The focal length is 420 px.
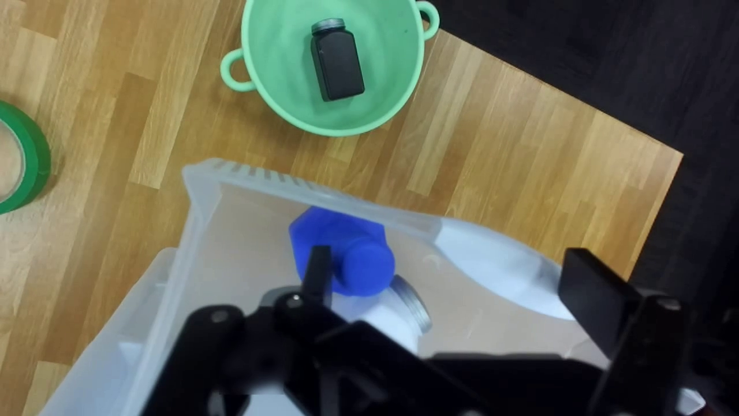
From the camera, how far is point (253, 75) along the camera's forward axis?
0.347 metres

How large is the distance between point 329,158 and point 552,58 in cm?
119.3

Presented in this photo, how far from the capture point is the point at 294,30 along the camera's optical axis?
0.399 metres

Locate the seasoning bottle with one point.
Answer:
(382,319)

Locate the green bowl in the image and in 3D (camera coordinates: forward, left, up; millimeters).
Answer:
(277, 63), at (399, 86, 138)

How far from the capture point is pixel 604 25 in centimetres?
138.1

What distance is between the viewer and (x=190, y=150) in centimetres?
39.7

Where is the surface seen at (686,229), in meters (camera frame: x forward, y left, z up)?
(1.636, -1.226, -0.075)

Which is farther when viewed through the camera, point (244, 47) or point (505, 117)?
point (505, 117)

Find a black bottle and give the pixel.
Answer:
(338, 63)

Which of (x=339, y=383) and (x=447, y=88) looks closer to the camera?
(x=339, y=383)

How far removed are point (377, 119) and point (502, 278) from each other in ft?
0.812

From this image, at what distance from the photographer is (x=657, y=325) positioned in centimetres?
10.0

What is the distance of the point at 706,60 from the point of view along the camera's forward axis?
151.1cm

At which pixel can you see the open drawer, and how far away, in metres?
[248,246], 0.201 metres

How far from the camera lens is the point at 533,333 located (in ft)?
0.837

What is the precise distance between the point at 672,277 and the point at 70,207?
196.4cm

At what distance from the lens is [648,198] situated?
0.552 m

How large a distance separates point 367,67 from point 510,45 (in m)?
1.050

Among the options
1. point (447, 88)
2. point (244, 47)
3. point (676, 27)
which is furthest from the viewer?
point (676, 27)

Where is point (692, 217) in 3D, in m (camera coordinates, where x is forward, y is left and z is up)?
(1.631, -1.244, -0.030)
